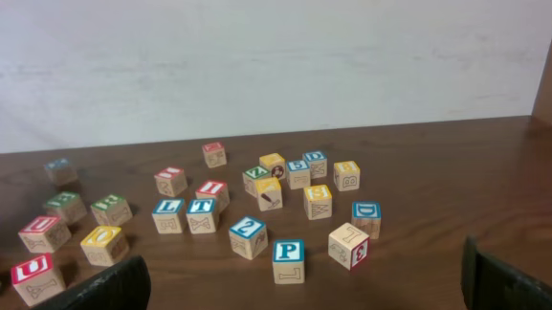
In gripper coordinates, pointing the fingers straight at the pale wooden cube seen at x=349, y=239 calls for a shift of 0.04 m right and 0.12 m down.
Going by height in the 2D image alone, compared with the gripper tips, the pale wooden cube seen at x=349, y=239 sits higher.
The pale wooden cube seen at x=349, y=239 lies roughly 0.22 m from the fingertips.
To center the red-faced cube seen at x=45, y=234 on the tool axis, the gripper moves 0.28 m left and 0.13 m down.
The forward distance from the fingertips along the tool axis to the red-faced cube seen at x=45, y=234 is 0.20 m.
